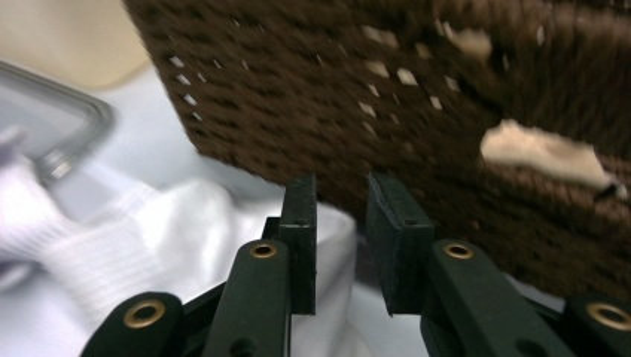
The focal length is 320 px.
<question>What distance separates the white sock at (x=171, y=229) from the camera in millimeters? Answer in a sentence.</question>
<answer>It's 145 mm away.</answer>
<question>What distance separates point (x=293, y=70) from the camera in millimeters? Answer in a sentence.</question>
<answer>It's 118 mm away.</answer>
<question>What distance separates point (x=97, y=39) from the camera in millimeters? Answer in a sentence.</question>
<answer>It's 214 mm away.</answer>
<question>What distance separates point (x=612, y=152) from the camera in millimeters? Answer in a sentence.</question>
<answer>It's 80 mm away.</answer>
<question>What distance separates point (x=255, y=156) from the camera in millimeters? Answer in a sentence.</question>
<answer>It's 172 mm away.</answer>
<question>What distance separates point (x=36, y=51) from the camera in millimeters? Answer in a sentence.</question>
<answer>It's 222 mm away.</answer>
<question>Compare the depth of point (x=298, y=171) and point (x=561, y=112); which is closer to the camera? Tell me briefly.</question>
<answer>Closer: point (x=561, y=112)</answer>
